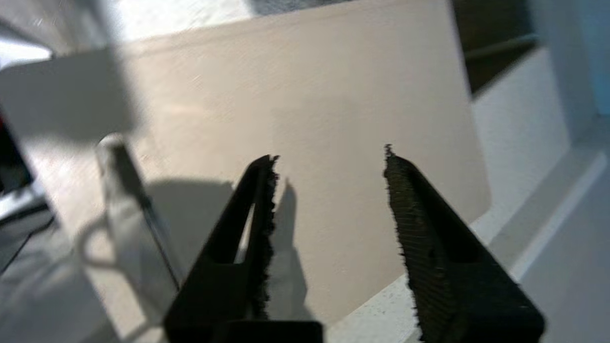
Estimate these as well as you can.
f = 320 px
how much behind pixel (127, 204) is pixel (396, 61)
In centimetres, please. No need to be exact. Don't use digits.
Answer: nine centimetres
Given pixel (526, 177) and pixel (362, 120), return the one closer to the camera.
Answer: pixel (362, 120)
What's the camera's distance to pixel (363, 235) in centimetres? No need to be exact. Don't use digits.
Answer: twenty-eight centimetres
